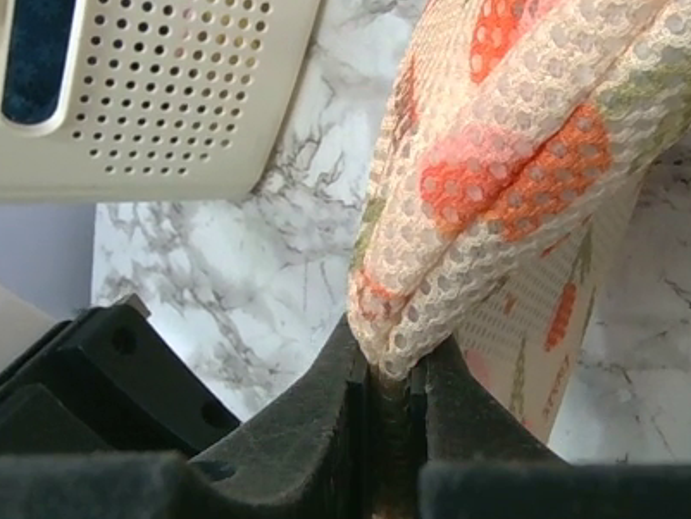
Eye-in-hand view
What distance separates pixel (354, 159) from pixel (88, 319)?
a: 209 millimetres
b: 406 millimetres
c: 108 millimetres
a: 209 millimetres
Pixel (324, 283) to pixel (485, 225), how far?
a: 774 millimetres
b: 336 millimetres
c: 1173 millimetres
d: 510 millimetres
b: 336 millimetres
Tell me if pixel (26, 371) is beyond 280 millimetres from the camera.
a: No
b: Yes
a: No
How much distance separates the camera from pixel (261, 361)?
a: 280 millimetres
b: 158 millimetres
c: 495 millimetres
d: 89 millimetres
c: 495 millimetres
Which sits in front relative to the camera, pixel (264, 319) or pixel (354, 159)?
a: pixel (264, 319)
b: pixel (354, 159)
b: pixel (354, 159)
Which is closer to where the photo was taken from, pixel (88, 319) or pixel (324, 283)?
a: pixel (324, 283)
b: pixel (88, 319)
b: pixel (88, 319)
